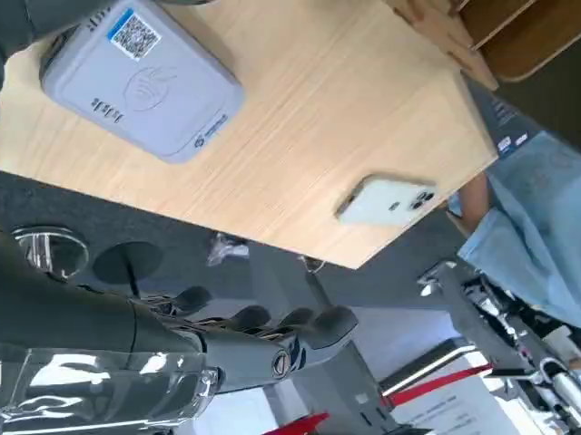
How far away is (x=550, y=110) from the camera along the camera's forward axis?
32.9 centimetres

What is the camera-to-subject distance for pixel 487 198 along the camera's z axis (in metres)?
0.915

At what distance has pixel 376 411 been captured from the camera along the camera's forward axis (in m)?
1.369

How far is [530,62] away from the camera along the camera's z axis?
23.0cm

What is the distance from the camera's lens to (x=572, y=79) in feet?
1.067

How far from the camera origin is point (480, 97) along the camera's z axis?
46.8 centimetres

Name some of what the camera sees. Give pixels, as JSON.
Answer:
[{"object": "sensor", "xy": [140, 77]}]

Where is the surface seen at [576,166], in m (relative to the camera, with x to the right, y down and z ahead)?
(0.580, -0.104, 0.845)

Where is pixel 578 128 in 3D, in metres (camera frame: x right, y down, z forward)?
(0.214, -0.067, 0.310)

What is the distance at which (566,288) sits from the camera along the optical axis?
2.830 ft

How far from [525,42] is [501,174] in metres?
0.773

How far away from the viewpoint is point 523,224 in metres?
0.886
